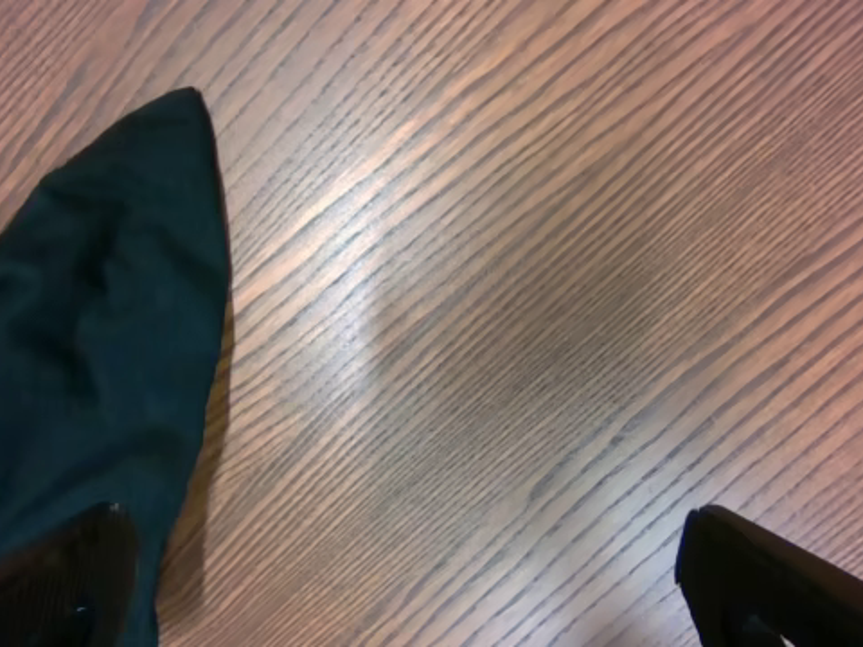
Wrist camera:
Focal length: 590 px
how far sideways is the plain black soft fabric garment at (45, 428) from the tool tip
Use inches. Positive means right.
-6.7
How far does the hand have to reach forward to get level with the plain black soft fabric garment? Use inches.
6.0
